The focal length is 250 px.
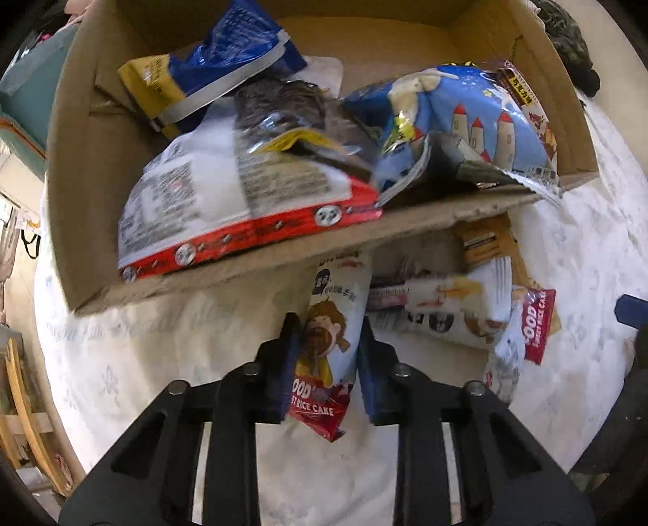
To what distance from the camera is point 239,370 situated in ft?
0.24

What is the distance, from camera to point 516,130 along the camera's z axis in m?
0.06

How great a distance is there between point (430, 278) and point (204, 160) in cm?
11.6

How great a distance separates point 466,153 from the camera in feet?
0.23

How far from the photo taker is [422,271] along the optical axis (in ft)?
0.44

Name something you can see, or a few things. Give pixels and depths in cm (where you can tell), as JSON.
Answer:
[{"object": "rice cake packet", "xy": [328, 352], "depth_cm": 9.1}, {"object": "light blue castle bag", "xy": [482, 121], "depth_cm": 6.3}, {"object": "open cardboard box", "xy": [77, 170]}]

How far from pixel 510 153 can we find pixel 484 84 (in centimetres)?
2.8

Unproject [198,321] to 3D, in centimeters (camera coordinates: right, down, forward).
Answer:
(-7.4, 3.6, 12.8)

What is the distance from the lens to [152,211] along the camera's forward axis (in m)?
0.07

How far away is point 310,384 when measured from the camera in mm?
92

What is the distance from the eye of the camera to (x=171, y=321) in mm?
127

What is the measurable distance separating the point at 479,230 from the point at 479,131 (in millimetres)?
78

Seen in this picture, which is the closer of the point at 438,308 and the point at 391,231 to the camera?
the point at 391,231

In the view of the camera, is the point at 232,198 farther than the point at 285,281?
No

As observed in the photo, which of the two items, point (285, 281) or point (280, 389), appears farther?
point (285, 281)

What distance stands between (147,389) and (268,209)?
13.9cm

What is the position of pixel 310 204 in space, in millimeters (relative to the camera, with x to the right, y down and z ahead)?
(-5, -17, 74)

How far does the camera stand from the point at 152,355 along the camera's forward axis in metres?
0.12
